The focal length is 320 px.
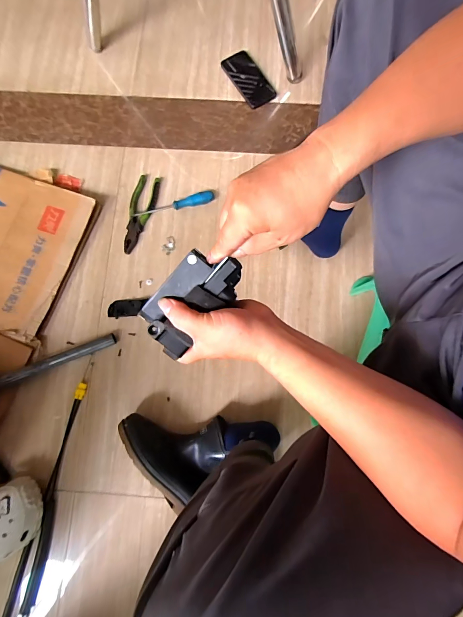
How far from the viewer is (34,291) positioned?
0.719 meters

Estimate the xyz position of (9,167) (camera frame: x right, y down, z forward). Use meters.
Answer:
(-0.557, -0.354, 0.794)

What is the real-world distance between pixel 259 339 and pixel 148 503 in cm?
54.6

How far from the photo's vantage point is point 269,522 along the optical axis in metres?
0.255

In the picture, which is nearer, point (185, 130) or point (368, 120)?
point (368, 120)

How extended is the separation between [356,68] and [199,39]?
0.754 metres

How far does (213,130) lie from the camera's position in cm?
81.4

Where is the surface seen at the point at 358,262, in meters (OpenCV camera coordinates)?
(0.299, -0.109, 0.742)

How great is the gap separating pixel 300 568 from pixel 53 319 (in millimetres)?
687

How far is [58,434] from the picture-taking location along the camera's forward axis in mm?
682

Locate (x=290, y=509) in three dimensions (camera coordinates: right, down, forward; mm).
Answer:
(49, 166, 263)

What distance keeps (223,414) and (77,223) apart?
0.545m

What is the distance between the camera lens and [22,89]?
0.834 m

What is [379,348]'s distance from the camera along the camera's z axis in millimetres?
392

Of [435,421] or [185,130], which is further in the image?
[185,130]

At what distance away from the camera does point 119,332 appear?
715 millimetres

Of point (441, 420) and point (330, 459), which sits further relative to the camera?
point (330, 459)

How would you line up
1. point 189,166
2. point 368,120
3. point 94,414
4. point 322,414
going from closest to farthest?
point 368,120 < point 322,414 < point 94,414 < point 189,166

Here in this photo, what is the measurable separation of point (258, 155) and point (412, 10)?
20.37 inches

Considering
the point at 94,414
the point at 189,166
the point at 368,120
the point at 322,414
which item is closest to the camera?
the point at 368,120

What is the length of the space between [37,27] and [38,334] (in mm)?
862

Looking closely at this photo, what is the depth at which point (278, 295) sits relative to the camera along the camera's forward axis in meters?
0.725

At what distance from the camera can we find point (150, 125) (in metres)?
0.815
